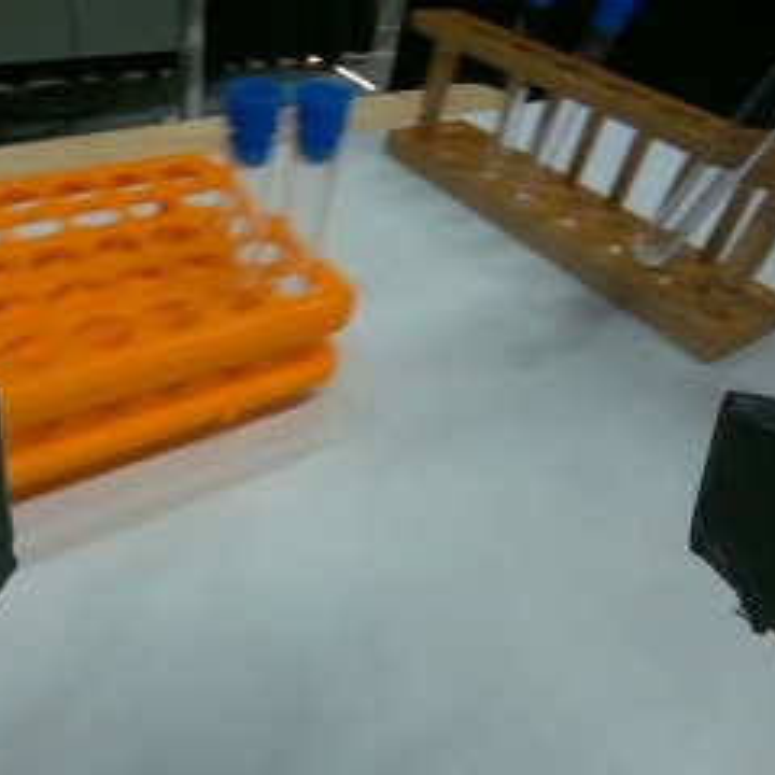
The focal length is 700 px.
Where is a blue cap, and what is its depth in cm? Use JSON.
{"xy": [253, 95], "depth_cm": 19.0}
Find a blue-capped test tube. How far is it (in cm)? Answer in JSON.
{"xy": [324, 98], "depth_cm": 19.5}
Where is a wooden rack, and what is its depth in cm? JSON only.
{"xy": [699, 298], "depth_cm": 33.4}
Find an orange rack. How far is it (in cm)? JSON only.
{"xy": [43, 285], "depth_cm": 22.9}
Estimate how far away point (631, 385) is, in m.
0.30
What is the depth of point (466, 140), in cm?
44.7
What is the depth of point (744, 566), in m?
0.08
